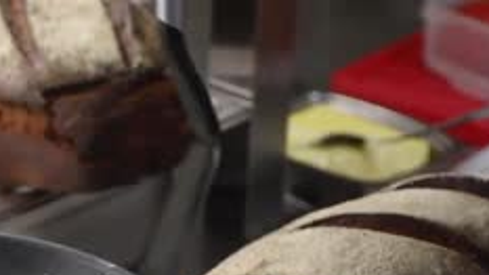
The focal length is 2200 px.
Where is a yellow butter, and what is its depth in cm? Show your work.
Location: (349, 154)
Endpoints: (290, 131), (427, 162)
Apparent size = sqrt((427 - 290)^2 + (162 - 131)^2) = 140 px
True size: about 8.5 cm
Depth = focal length * true size / apparent size = 2200 * 8.5 / 140 = 133.6 cm
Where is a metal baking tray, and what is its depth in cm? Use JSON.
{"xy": [17, 213], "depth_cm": 110.0}
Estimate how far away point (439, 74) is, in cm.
162.6
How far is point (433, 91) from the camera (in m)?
1.596
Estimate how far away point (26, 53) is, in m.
1.124
